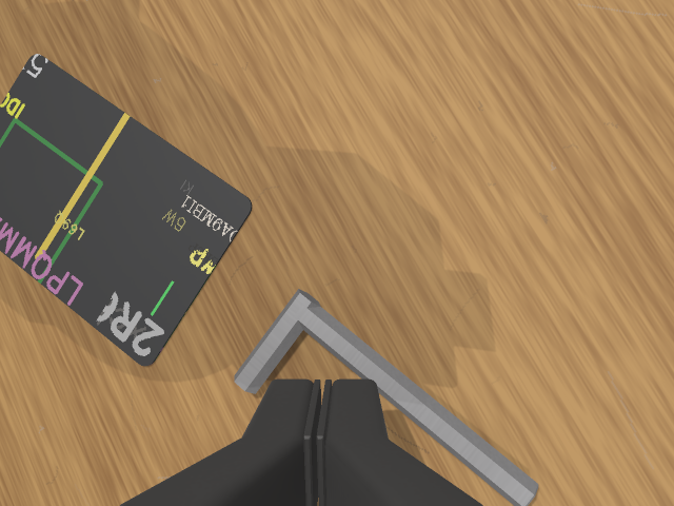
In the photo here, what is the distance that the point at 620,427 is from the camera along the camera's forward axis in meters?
0.127

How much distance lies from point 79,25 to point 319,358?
0.397 feet

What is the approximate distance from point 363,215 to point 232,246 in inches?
1.45

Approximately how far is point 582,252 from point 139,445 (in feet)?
0.410

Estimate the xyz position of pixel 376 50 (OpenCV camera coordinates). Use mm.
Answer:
(10, -53, 150)

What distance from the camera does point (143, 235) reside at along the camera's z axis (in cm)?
16.3

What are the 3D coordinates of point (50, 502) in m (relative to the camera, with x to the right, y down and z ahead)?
(-0.079, 0.069, 0.164)

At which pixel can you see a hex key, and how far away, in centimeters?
(390, 388), 13.6 centimeters

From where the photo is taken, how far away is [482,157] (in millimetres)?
141

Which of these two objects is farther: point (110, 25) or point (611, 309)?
point (110, 25)

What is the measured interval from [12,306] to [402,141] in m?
0.122

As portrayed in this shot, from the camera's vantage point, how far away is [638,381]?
0.127 meters

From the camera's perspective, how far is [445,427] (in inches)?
5.18

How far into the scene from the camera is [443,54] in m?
0.145

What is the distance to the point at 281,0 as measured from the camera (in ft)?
0.519

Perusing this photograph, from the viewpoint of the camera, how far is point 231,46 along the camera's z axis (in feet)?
0.529

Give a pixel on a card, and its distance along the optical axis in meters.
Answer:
(97,208), 0.167 meters
